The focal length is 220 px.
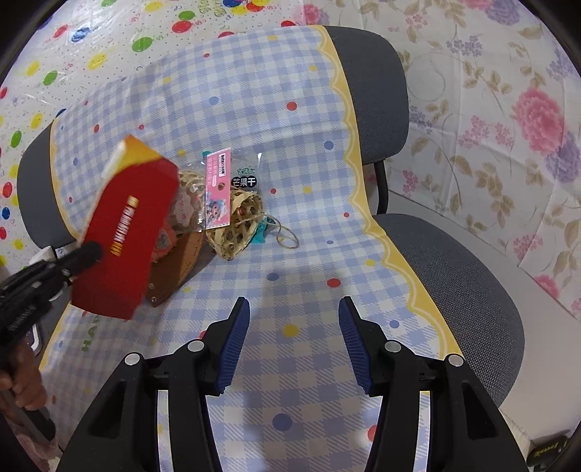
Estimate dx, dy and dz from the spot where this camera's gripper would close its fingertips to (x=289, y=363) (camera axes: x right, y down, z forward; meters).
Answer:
(-0.004, 0.063, 0.046)

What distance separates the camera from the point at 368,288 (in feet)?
0.767

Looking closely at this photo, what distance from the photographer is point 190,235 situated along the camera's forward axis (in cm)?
24.8

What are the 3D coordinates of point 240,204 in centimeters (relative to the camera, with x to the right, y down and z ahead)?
(-5.9, -4.8, 24.2)

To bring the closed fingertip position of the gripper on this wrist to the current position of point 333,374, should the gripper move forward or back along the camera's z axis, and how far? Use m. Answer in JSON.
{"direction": "forward", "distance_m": 0.033}

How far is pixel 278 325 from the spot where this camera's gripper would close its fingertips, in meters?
0.090

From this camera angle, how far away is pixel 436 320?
18.0 cm

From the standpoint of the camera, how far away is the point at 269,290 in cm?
24.9

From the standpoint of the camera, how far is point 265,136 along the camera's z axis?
11.90 inches

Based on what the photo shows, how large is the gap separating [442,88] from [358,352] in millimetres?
471

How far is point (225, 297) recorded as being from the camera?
24.0cm

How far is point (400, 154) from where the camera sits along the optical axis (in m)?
0.445

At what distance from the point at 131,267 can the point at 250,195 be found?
0.154 m

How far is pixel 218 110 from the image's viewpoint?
0.901ft

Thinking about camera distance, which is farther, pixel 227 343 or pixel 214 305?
pixel 214 305

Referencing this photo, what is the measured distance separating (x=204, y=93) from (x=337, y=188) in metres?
0.265

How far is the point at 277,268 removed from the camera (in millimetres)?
278

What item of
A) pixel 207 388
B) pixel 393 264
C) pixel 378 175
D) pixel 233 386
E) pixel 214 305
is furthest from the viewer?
pixel 378 175

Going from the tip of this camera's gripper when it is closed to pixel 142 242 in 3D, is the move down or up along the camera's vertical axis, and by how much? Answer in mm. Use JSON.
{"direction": "up", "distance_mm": 41}

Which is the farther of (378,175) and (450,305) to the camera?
(378,175)

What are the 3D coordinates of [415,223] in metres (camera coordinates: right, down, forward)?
(0.192, -0.037, 0.314)

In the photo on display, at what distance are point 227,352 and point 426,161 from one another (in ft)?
1.634

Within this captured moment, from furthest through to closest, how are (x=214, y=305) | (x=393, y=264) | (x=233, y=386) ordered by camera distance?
(x=393, y=264)
(x=214, y=305)
(x=233, y=386)

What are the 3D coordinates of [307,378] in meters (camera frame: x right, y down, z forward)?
(0.012, 0.107, 0.162)

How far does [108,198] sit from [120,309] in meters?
0.103

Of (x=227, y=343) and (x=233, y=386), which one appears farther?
(x=233, y=386)

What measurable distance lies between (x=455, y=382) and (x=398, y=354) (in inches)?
1.03
